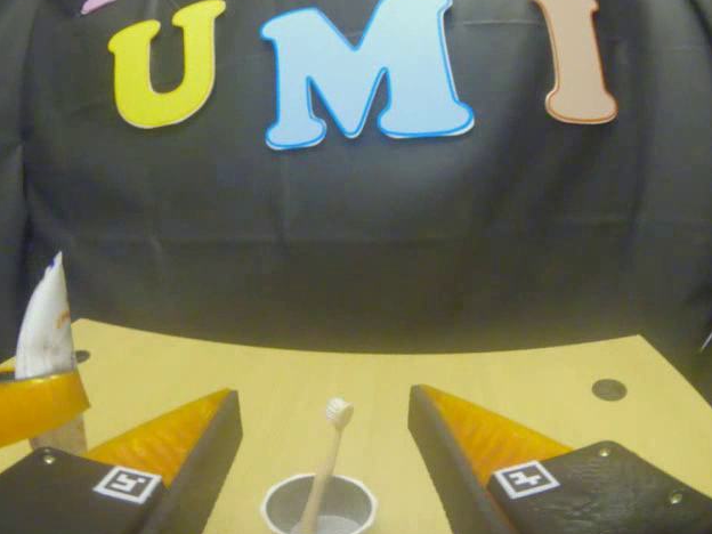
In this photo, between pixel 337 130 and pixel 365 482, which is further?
pixel 337 130

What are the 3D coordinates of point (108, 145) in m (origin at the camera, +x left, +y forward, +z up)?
(0.586, 0.720, 0.336)

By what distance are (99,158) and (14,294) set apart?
51.6 centimetres

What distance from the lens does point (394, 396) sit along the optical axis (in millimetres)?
455

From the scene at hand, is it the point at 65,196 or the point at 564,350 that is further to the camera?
the point at 65,196

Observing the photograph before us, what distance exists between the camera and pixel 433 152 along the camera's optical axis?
1.840ft

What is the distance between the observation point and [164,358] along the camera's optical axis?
1.755 ft

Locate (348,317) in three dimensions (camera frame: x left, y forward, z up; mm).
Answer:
(12, 697, -106)

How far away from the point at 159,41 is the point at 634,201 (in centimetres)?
101.4

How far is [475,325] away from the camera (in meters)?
0.64

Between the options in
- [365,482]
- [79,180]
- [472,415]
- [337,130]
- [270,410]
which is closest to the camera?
[472,415]

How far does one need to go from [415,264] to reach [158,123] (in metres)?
0.63

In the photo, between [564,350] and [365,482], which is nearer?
[365,482]

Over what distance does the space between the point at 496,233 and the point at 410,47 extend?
1.215 feet

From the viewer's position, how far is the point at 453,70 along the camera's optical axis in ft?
1.65

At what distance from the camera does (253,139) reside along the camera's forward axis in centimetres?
63.8

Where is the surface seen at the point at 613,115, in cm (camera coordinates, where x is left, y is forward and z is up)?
(-42.9, 46.2, 27.3)

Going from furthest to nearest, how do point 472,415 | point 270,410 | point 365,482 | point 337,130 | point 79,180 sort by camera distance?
point 79,180, point 337,130, point 270,410, point 365,482, point 472,415

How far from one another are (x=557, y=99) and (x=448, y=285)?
0.40 meters

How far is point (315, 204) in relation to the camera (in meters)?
0.65

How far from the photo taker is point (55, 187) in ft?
2.52

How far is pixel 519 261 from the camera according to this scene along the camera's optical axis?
590mm

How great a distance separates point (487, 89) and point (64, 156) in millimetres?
1009
